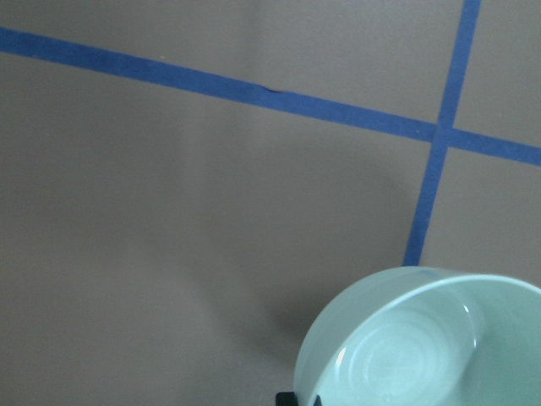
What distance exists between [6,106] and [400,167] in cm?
18.2

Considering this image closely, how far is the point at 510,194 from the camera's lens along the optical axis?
214 mm

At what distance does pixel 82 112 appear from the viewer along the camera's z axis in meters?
0.17

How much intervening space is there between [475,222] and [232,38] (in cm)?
15.7

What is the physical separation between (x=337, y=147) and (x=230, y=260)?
0.250 feet

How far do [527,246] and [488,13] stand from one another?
12.7 cm

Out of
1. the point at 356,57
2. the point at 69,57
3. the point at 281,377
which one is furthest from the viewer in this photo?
the point at 281,377

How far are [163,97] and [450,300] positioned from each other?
0.17 metres

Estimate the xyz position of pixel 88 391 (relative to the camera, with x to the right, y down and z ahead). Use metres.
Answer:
(-0.088, 0.090, 0.189)

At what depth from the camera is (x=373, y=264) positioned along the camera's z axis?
20.5 cm

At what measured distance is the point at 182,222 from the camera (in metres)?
0.18

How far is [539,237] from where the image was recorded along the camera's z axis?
0.727ft

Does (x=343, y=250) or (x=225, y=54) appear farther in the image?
(x=343, y=250)

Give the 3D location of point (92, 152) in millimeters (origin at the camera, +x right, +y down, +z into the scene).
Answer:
(-78, -23, 173)

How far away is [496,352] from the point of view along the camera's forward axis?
190 millimetres

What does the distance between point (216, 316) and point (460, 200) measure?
141 millimetres

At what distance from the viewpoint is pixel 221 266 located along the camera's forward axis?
0.627ft

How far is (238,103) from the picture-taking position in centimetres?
18.0

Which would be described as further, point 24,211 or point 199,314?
point 199,314

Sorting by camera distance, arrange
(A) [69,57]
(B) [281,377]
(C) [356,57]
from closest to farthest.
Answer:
(A) [69,57] < (C) [356,57] < (B) [281,377]

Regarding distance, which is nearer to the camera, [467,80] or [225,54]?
[225,54]

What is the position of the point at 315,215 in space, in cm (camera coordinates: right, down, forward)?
(2.2, 0.5, 19.5)

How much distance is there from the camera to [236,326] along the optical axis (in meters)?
0.20
